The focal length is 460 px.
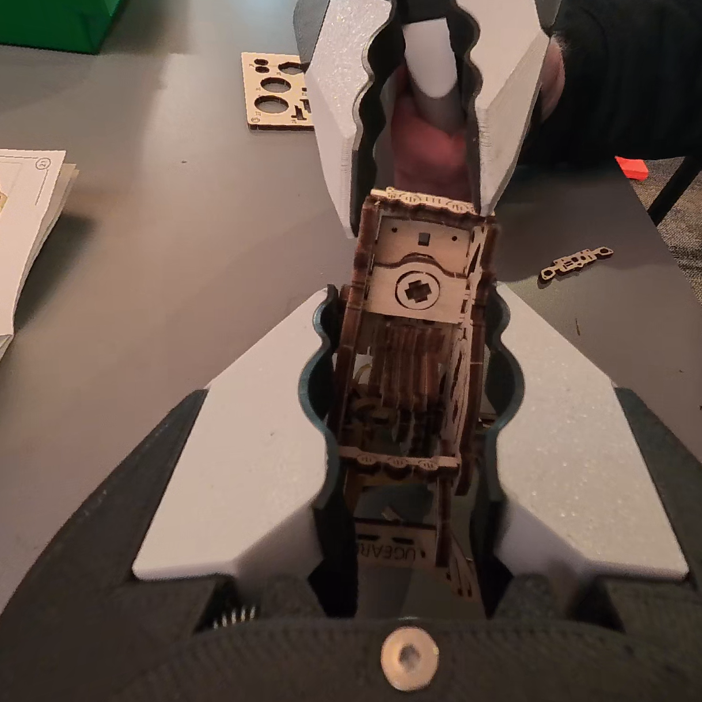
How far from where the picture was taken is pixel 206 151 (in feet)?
0.911

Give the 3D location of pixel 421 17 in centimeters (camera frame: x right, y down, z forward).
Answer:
(2.9, -12.9, 17.4)

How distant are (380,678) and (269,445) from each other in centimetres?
4.2

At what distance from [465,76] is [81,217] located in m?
0.195

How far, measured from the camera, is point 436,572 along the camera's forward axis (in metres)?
0.132

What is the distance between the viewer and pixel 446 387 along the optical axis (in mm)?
140

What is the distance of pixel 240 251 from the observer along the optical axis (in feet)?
0.778

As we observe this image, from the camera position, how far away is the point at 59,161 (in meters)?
0.224

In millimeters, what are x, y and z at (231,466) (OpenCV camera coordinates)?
(-19, 19, 80)

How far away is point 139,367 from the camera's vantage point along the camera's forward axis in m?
0.199

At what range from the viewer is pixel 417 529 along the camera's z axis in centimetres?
13.1

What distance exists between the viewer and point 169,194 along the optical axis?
0.837 ft

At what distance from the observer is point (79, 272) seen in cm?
22.3

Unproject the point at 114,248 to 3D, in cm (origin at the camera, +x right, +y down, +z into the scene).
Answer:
(-10.7, -4.8, 23.2)
